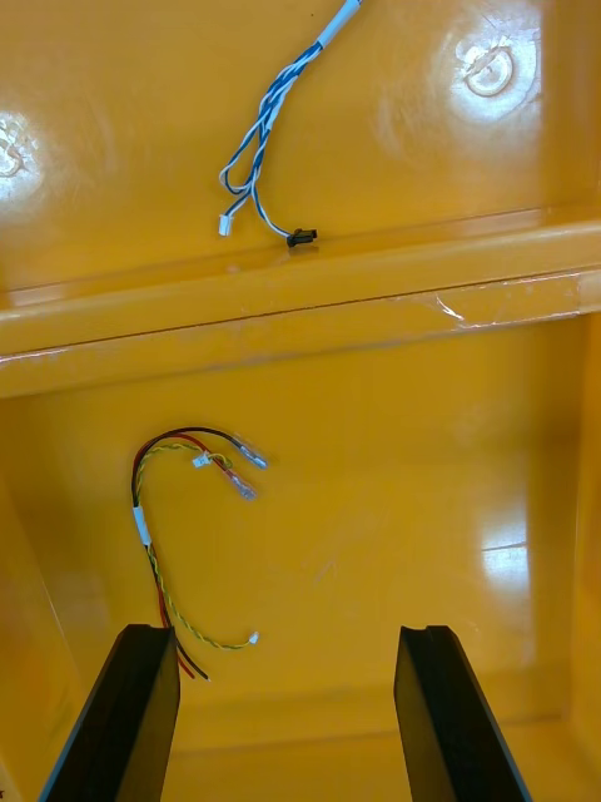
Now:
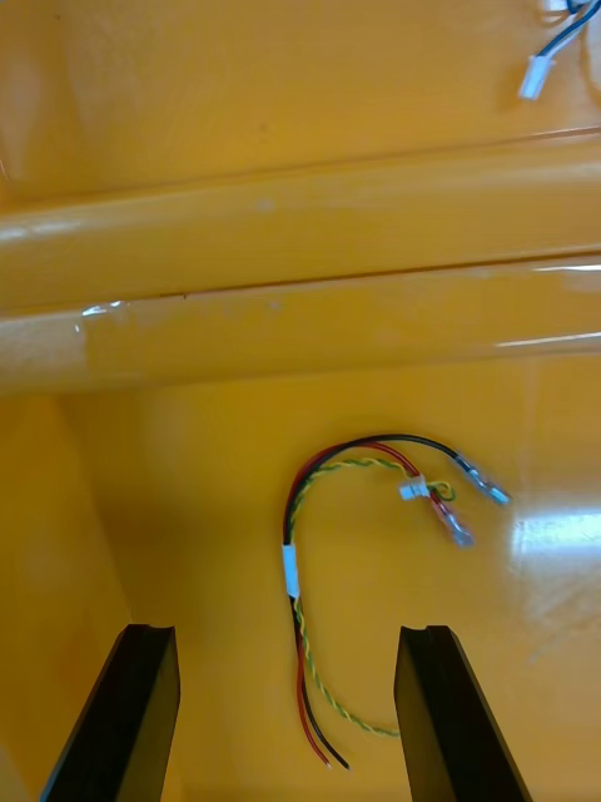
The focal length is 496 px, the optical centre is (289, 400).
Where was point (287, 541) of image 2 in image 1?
[136, 505]
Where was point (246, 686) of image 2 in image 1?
[126, 618]
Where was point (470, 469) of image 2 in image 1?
[240, 446]
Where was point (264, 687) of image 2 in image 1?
[139, 618]
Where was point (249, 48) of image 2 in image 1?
[72, 216]
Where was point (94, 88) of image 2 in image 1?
out of view
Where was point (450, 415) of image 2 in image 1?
[221, 413]
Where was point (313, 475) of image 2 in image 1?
[144, 457]
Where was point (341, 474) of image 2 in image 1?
[162, 455]
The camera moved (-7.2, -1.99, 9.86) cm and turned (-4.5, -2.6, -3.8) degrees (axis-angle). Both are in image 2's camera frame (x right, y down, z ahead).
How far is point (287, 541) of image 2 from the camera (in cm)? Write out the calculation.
In image 1: (136, 505)
Lens distortion: small
Corrected for the turn = (136, 505) rotated by (4.5, 2.6, 3.8) degrees = (157, 455)
Parallax in x = 157 − 287 = -130 px
Pixels from centre = 157 − 289 = -132 px
Depth = (focal length × move right − pixels from centre × move ahead) ÷ parallax = (496 × (-7.2) − (-132) × 9.86) ÷ (-130) = (-3571.2 − (-1301.52)) ÷ (-130) = -2269.68 ÷ (-130) = 17.5 cm
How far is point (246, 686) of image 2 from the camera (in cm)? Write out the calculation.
In image 1: (126, 618)
Lens distortion: small
Corrected for the turn = (126, 618) rotated by (4.5, 2.6, 3.8) degrees = (143, 560)
Parallax in y = 560 − 686 = -126 px
Pixels from centre = 560 − 400 = 160 px
Depth = (focal length × move down − pixels from centre × move ahead) ÷ parallax = (496 × (-1.99) − 160 × 9.86) ÷ (-126) = (-987.04 − 1577.6) ÷ (-126) = -2564.64 ÷ (-126) = 20.4 cm
